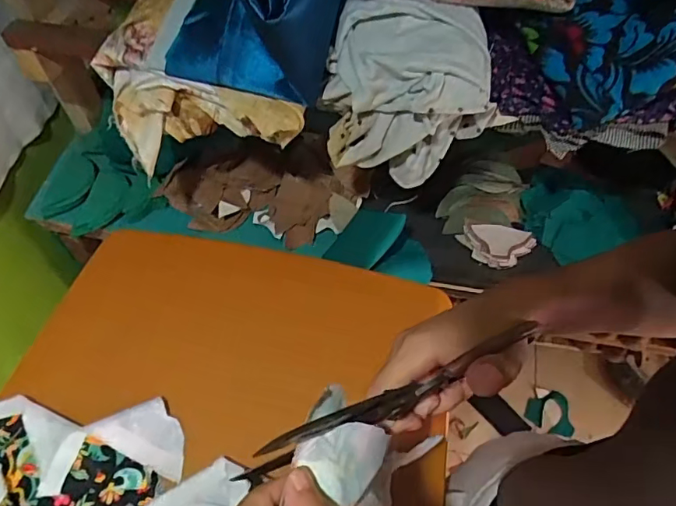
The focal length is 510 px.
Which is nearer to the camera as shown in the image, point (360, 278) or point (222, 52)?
point (222, 52)

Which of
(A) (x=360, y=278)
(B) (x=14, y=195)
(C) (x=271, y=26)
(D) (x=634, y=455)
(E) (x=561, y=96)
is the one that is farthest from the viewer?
(B) (x=14, y=195)

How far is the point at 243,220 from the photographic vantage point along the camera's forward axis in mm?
822

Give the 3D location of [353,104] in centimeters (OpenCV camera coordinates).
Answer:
(1.9, -17.2, 58.6)

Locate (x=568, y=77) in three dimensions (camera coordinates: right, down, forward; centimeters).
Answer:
(24.8, -18.9, 54.0)

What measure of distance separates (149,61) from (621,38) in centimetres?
51.4

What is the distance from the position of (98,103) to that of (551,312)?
814 mm

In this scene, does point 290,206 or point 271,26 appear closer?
point 271,26

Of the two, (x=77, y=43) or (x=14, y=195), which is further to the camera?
(x=14, y=195)

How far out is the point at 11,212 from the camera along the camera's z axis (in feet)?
2.894

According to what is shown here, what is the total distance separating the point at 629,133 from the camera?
1.854 ft

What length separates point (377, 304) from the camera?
0.684 m

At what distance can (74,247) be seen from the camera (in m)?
0.933

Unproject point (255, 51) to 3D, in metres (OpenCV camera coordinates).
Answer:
(-0.094, -0.229, 0.576)

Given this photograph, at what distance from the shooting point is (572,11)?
55.0cm

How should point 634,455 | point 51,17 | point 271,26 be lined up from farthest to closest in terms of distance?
point 51,17 → point 271,26 → point 634,455

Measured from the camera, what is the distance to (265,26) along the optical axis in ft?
1.557

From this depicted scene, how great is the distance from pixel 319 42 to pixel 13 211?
64.6 centimetres

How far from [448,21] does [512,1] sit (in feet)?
0.254

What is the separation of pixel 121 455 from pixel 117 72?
0.424m

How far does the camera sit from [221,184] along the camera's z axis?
0.823 m

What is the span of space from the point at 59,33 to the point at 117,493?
0.597 meters

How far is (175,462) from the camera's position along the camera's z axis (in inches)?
20.86
